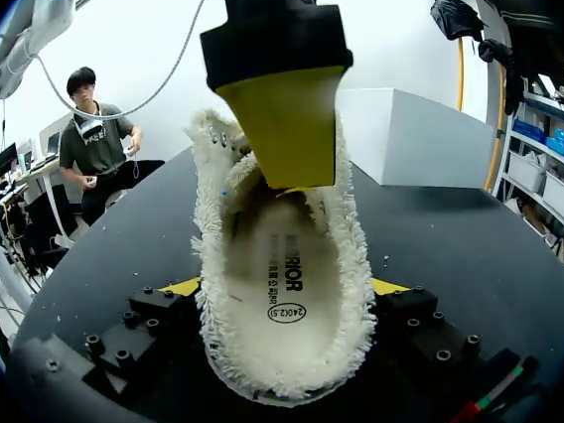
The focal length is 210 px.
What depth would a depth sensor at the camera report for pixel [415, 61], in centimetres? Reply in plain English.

104.8 centimetres from the camera.

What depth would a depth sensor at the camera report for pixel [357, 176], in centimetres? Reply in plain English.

30.8 centimetres from the camera.

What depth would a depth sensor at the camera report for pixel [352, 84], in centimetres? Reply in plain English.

122.4 centimetres from the camera.

